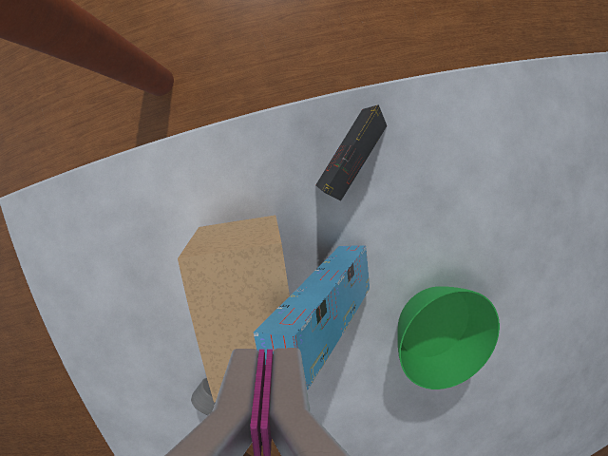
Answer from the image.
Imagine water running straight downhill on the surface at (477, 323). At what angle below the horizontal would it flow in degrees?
72
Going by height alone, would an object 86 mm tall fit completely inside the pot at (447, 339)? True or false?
false
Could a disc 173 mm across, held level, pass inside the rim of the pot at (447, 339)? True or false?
false
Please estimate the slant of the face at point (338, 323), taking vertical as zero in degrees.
28
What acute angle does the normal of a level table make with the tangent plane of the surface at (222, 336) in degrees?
90
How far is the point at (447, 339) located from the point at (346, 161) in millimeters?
232
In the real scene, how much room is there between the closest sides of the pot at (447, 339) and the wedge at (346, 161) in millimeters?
120
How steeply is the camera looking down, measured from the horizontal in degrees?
76
